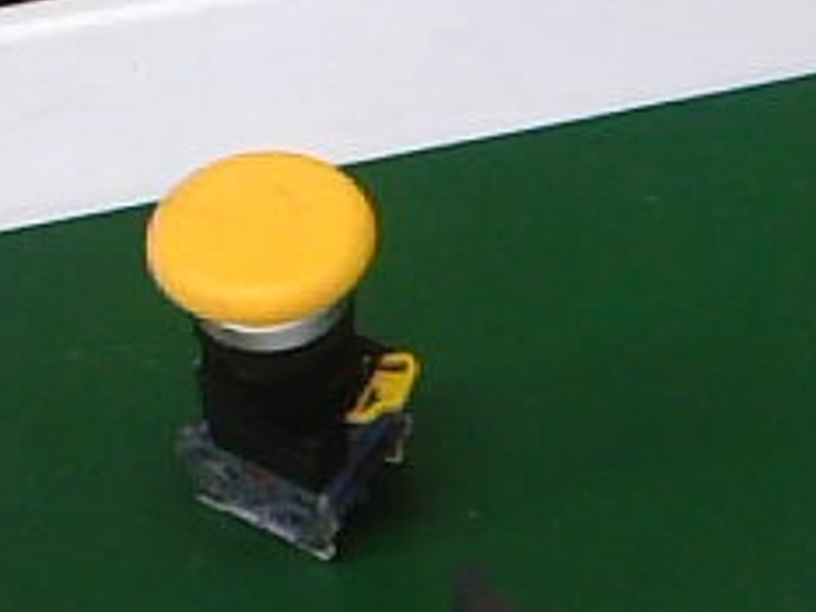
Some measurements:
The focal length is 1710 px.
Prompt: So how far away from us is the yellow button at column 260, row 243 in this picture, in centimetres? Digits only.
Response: 27.9

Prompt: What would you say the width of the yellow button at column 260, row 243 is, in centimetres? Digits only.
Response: 3.7

